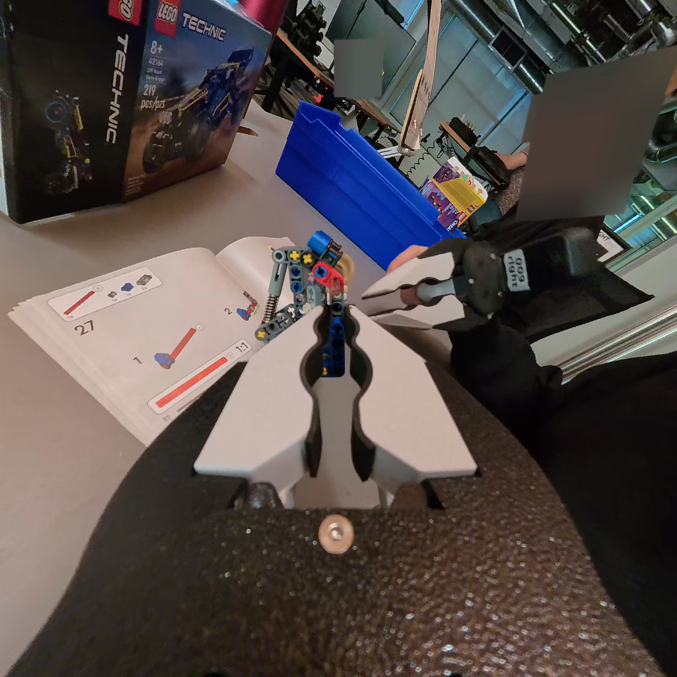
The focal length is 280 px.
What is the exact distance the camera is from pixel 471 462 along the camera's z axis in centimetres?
6.6

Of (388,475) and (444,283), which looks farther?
(444,283)

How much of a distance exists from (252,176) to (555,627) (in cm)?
47.4

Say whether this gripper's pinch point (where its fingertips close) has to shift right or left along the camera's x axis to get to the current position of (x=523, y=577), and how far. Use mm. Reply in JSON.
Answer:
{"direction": "right", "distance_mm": 29}

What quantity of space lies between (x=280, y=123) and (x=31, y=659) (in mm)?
825

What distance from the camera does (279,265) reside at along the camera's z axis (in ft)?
0.512

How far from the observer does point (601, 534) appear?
0.212 meters

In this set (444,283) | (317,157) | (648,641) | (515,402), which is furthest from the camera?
(317,157)

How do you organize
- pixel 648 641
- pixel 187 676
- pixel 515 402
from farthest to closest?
pixel 515 402, pixel 648 641, pixel 187 676

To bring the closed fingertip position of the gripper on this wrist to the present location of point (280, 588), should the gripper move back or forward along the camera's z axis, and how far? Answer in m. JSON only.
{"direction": "back", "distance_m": 0.109}

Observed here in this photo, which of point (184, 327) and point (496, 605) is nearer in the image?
point (496, 605)

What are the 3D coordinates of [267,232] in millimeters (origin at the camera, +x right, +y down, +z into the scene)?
(-84, -125, 337)

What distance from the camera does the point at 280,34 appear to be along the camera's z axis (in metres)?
2.444

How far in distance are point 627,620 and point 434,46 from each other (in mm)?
1457

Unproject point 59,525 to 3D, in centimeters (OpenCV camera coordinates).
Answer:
(-11.0, 7.4, 11.2)

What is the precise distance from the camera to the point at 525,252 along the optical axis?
0.867 ft

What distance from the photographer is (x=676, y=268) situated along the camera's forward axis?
2806 mm

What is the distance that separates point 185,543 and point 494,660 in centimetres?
4.9

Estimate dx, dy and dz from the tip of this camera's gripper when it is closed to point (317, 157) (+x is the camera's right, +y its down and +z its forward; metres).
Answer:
(-0.031, -0.254, 0.269)

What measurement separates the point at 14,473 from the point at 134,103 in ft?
0.698

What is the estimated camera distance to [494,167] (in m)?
2.308

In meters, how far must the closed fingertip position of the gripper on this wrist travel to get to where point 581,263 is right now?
0.203

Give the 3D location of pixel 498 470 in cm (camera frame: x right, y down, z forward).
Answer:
(3.6, 3.0, 6.4)

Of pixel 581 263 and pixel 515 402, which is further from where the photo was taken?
pixel 515 402

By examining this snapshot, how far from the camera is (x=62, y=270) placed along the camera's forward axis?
170 mm

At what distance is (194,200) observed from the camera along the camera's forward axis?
287 millimetres

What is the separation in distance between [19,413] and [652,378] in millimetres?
483
